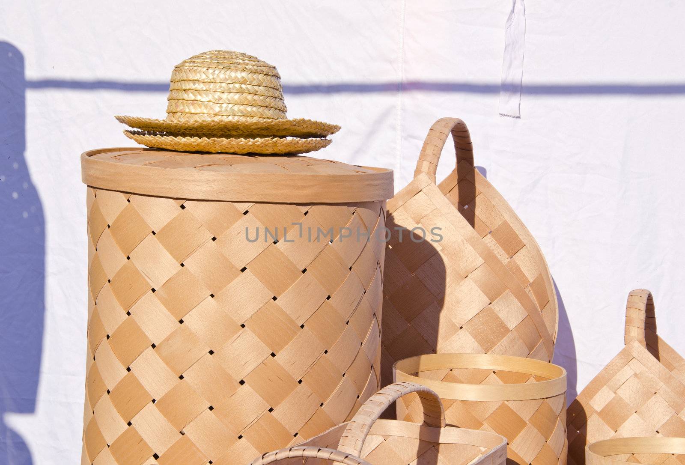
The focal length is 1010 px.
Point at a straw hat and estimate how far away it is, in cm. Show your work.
Position in the image: (229, 109)
Endpoints: (118, 116), (338, 126)
Span in pixels = √((338 - 118)² + (126 - 116)²) = 220 px
Actual span ≈ 32.1 cm
Distance = focal length · actual span / span in pixels = 1010 · 32.1 / 220 = 147.4 cm
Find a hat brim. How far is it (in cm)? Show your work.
Position in the image: (233, 128)
Endpoints: (116, 120), (338, 130)
Span in pixels = √((338 - 116)² + (130 - 120)²) = 222 px
Actual span ≈ 32.0 cm
Distance = focal length · actual span / span in pixels = 1010 · 32.0 / 222 = 145.6 cm
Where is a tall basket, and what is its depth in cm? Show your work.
Position in the image: (462, 266)
Endpoints: (430, 130), (485, 352)
Span in pixels = √((485 - 430)² + (352 - 130)²) = 229 px
Actual span ≈ 38.0 cm
Distance = focal length · actual span / span in pixels = 1010 · 38.0 / 229 = 167.6 cm
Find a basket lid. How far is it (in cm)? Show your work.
Position in the image: (234, 177)
Endpoints: (81, 166), (390, 186)
Span in pixels = √((390 - 81)² + (186 - 166)²) = 310 px
Actual span ≈ 41.3 cm
Distance = focal length · actual span / span in pixels = 1010 · 41.3 / 310 = 134.6 cm
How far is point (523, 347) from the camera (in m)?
1.681
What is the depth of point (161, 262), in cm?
133.6
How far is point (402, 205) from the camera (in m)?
1.703
